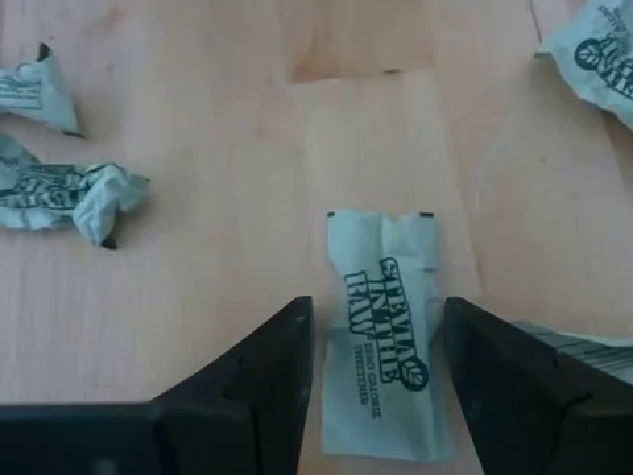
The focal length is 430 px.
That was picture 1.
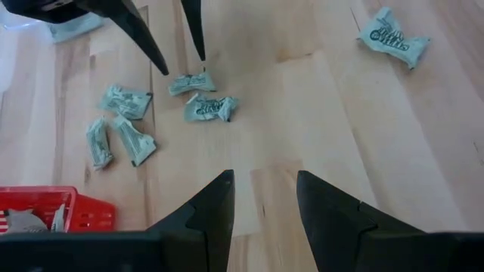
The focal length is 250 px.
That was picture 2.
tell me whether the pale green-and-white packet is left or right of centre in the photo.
Left.
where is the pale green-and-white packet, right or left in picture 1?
Left.
